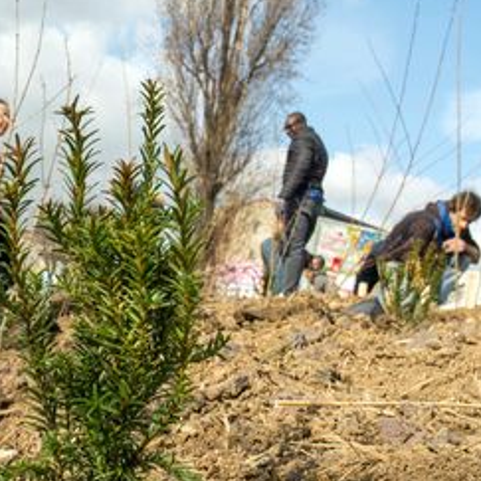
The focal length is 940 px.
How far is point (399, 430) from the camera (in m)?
2.594
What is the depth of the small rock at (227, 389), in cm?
304.1
